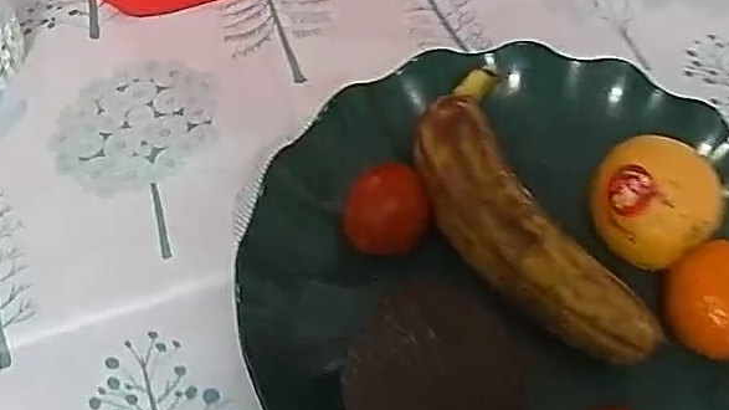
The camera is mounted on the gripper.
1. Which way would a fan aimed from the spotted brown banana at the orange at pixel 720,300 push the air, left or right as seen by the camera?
right
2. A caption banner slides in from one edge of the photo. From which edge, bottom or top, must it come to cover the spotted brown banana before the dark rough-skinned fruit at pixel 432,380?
top
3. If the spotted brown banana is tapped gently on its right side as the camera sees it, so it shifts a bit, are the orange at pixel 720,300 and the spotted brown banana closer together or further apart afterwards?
further apart
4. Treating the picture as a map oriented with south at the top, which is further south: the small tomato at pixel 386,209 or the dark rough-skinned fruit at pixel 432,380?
the small tomato
